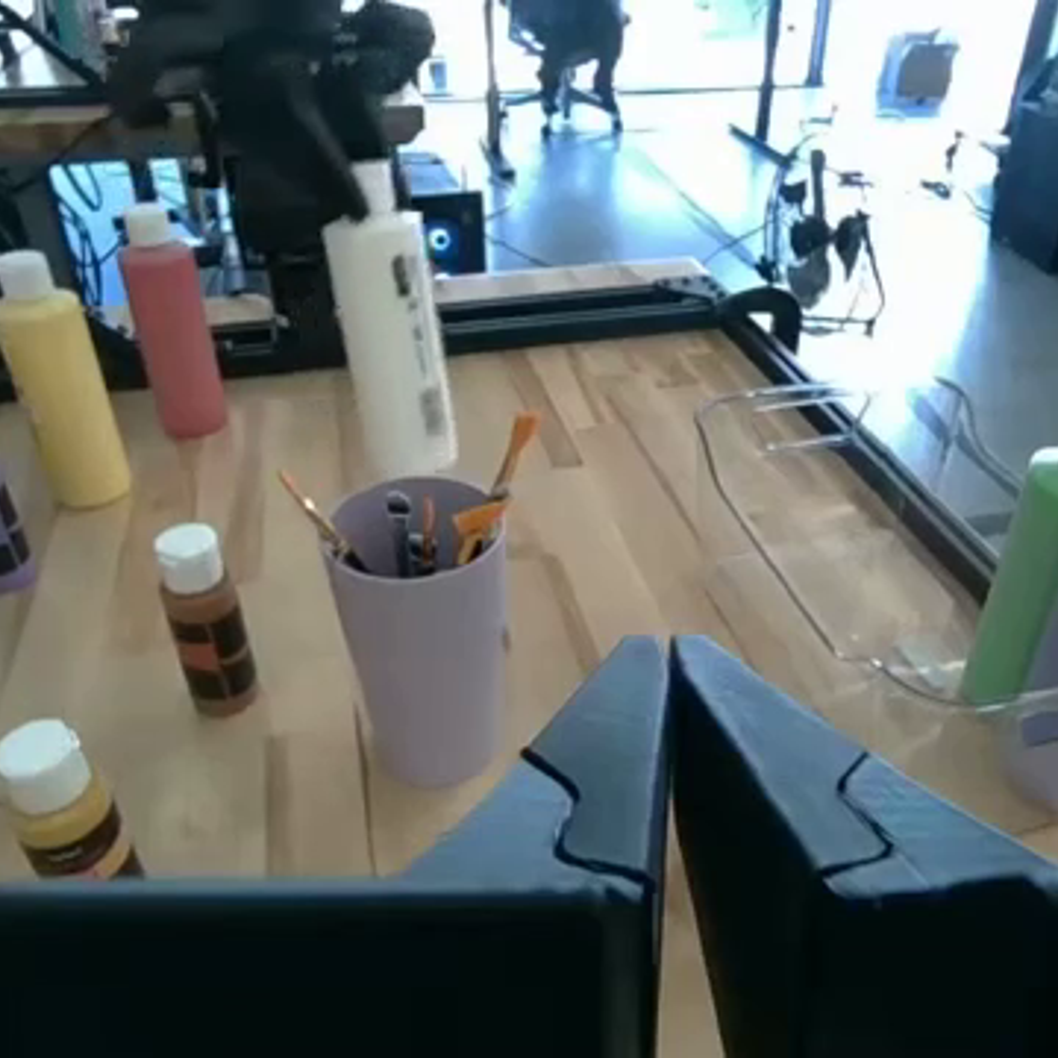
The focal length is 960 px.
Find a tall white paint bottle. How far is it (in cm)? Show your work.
Position in the image: (389, 324)
Endpoints: (341, 327), (437, 311)
Size in the image = sqrt((437 - 341)^2 + (327 - 311)^2) = 97 px
True size ≈ 4.8 cm
Distance = focal length * true size / size in the image = 960 * 4.8 / 97 = 47.5 cm
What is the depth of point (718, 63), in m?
4.715
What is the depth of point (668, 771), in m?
0.085
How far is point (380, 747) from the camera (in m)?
0.436
